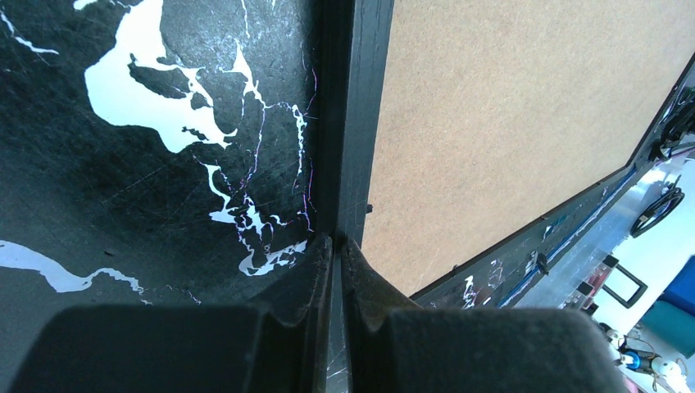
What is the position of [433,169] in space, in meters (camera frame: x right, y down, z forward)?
(0.045, -0.015, 0.171)

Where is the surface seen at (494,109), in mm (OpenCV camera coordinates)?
(76, -45, 175)

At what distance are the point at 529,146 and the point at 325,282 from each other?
7.23 inches

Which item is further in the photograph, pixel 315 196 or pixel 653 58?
pixel 653 58

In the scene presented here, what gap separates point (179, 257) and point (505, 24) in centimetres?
15.6

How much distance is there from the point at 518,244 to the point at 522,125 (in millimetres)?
157

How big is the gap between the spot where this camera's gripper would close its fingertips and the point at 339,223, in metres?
0.011

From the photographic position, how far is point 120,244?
106mm

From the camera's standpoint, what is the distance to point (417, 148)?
0.155 metres

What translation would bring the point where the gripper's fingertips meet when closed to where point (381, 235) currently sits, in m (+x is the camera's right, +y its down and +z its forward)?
(0.022, 0.000, 0.024)

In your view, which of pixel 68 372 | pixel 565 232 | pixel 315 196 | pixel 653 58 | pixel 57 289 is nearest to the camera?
pixel 68 372

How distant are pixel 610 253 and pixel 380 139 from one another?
1039mm

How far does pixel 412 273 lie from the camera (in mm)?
217

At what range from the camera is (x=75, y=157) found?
8.7 cm

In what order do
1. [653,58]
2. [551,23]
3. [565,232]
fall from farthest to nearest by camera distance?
[565,232] > [653,58] > [551,23]

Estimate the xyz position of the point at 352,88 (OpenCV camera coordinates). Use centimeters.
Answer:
(0.4, -3.6, 11.3)

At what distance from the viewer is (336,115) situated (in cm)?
12.0

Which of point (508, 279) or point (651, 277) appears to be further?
point (651, 277)

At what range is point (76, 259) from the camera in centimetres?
10.0

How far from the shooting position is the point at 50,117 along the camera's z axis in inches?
3.15

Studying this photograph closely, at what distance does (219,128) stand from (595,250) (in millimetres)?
825

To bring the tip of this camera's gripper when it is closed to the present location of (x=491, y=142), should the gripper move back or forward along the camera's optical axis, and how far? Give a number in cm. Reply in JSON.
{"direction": "forward", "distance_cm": 4.1}

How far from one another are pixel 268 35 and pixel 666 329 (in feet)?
9.338

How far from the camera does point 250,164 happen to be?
0.119 m

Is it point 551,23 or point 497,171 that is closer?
point 551,23

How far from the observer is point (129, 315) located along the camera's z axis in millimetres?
33

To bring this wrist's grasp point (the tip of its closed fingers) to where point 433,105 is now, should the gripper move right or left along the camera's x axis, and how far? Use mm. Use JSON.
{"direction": "right", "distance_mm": 41}
